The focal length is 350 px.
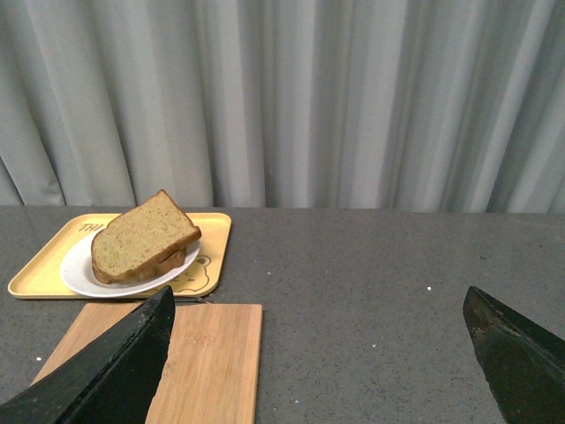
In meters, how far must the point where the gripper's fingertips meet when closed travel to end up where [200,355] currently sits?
0.33

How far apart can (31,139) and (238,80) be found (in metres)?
0.42

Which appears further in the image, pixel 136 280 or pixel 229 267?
pixel 229 267

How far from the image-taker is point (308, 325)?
46.0cm

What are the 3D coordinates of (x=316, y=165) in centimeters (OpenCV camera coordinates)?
(6.8, -10.2, 71.0)

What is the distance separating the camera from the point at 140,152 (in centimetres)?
69.2

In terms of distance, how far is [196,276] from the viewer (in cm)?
54.3

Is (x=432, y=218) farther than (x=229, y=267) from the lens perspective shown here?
Yes

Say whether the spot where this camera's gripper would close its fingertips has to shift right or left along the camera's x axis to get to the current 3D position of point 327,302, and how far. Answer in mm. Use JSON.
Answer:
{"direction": "right", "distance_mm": 54}

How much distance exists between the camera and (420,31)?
596 millimetres

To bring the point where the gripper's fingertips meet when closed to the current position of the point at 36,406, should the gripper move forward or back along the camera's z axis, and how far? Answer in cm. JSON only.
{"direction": "back", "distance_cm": 4.1}

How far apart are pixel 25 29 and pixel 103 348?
2.363 feet

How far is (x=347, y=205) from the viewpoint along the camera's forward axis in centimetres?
76.5

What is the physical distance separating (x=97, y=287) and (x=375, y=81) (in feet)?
1.82

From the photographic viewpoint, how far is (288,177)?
738 millimetres

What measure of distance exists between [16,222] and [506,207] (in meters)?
1.00

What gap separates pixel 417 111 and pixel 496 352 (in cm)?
66.1

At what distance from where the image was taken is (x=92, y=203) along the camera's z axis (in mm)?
743

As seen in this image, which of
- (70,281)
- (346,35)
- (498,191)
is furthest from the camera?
(498,191)

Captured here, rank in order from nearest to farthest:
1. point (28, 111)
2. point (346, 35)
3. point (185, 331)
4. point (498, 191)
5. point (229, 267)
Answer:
point (185, 331)
point (229, 267)
point (346, 35)
point (28, 111)
point (498, 191)

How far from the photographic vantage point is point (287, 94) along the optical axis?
654mm

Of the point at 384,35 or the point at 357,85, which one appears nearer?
the point at 384,35

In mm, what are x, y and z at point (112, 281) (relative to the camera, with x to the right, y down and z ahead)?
(-239, 91, 491)

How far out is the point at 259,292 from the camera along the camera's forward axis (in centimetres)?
51.4

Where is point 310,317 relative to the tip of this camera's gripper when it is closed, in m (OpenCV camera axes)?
(0.029, 0.113, 0.371)

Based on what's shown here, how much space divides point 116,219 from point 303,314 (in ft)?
1.02

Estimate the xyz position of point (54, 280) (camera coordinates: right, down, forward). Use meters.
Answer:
(-0.355, 0.100, 0.542)
